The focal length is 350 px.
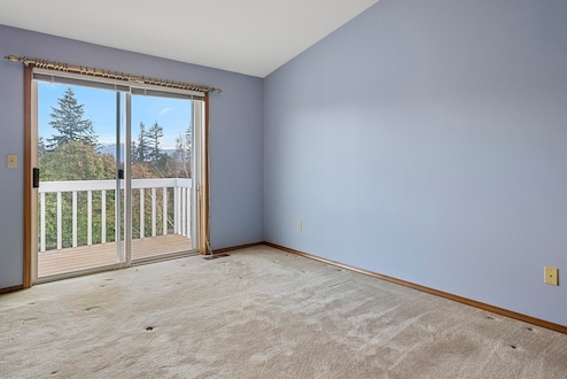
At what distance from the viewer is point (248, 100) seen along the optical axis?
4513 mm

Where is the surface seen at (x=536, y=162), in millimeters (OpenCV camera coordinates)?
(1771, -196, 2552)

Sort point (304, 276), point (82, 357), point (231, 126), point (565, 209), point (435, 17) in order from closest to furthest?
1. point (82, 357)
2. point (565, 209)
3. point (435, 17)
4. point (304, 276)
5. point (231, 126)

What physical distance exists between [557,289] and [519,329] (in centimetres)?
37

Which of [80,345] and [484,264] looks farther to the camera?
[484,264]

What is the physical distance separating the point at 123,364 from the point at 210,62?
10.5ft

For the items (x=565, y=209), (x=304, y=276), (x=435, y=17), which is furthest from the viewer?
(x=304, y=276)

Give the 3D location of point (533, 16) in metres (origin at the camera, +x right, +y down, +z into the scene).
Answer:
(1.75, -1.22, 2.50)

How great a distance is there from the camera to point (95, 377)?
1.84 metres

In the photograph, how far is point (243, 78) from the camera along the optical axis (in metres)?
4.45

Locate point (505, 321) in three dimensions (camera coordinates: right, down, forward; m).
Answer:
(1.59, 0.94, 2.66)

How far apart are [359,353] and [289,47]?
3.19 meters

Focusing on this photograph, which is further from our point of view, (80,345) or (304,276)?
(304,276)

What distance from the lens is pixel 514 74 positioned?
261cm

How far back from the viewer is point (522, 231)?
104 inches

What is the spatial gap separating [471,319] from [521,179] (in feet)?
3.53

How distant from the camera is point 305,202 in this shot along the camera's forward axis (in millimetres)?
4203

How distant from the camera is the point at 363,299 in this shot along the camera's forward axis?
9.85 feet

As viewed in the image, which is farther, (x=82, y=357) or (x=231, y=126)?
(x=231, y=126)

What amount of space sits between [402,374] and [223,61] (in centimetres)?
350

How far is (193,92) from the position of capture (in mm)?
3989

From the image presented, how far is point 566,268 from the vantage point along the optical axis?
8.14 feet

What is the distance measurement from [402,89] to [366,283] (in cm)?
184
